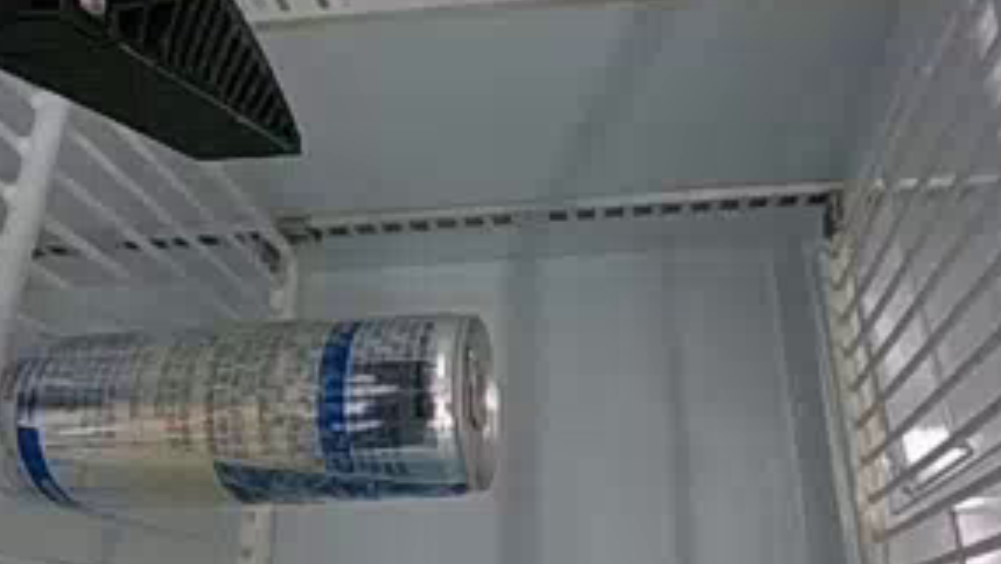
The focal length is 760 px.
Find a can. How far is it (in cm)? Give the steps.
Pixel: (288, 411)
Edges: (242, 327), (251, 502)
Apparent size = sqrt((251 - 242)**2 + (502 - 327)**2) = 175 px
True size ~ 4.9 cm
Distance = focal length * true size / apparent size = 760 * 4.9 / 175 = 21.3 cm
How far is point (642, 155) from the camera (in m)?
0.339
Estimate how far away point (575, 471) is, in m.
0.375
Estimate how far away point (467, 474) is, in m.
0.207
